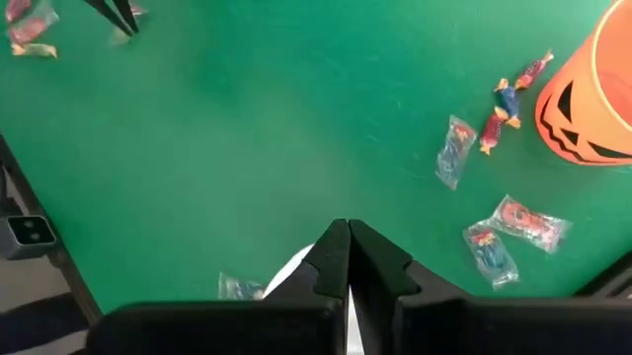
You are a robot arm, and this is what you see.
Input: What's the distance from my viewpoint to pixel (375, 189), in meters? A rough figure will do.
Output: The camera is 0.37 m from pixel (375, 189).
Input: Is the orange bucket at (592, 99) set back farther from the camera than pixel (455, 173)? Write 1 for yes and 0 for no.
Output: 0
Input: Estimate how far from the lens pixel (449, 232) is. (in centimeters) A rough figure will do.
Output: About 35 cm.
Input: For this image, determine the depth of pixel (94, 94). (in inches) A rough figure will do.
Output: Close to 17 in.
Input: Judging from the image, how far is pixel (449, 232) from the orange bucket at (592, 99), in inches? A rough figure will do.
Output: It's about 7 in.
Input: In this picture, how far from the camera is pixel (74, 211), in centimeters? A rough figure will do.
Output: It's about 41 cm away.
